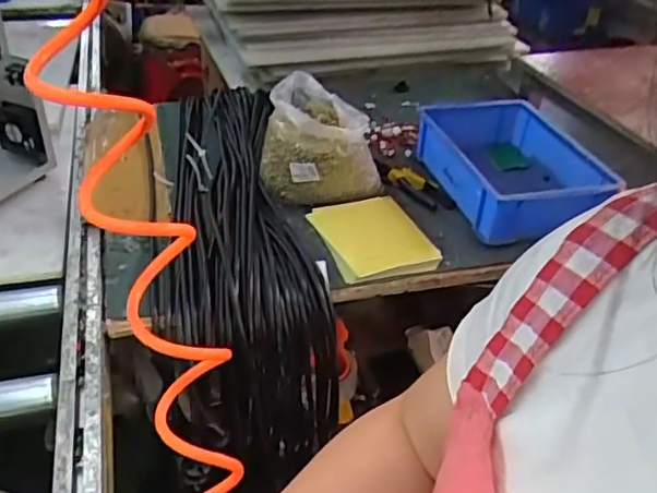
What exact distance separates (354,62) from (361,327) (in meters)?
0.544

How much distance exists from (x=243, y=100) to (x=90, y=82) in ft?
1.239

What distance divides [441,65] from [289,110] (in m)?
0.616

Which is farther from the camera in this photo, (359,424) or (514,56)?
(514,56)

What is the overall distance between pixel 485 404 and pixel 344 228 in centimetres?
61.9

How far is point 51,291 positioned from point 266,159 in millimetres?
348

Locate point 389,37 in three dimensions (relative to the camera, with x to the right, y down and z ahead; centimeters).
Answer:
(12.7, -43.8, 133.8)

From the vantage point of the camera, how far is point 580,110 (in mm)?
1401

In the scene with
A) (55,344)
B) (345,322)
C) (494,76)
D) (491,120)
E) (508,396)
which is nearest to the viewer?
(508,396)

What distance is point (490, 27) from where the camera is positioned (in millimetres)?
1446

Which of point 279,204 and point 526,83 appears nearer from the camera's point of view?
point 279,204

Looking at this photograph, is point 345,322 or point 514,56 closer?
point 345,322

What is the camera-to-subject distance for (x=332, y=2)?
125.9cm

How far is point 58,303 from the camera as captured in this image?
0.795 metres

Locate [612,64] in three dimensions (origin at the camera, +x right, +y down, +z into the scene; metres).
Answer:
(0.618, -0.395, 1.389)

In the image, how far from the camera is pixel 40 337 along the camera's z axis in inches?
31.63

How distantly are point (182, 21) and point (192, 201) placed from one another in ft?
4.542

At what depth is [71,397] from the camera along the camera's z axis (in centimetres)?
64.5

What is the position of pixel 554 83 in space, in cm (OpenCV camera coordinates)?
(49.7, -35.8, 140.3)

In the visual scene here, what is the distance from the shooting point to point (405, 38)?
135.2 cm

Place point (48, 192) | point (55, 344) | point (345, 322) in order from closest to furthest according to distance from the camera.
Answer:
point (55, 344) → point (48, 192) → point (345, 322)

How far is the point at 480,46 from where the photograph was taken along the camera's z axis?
4.698 ft

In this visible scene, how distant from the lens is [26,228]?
0.884 metres
